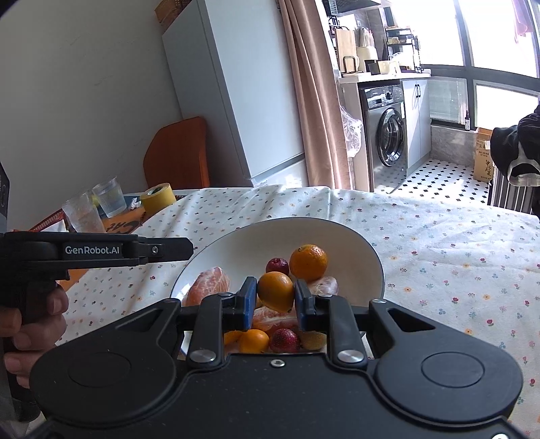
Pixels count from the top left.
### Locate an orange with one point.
(275, 291)

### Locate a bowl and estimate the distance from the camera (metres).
(354, 243), 0.25 metres

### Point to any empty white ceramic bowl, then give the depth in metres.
No empty white ceramic bowl in view, so I can't say.

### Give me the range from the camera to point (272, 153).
Approximately 1.07 metres.

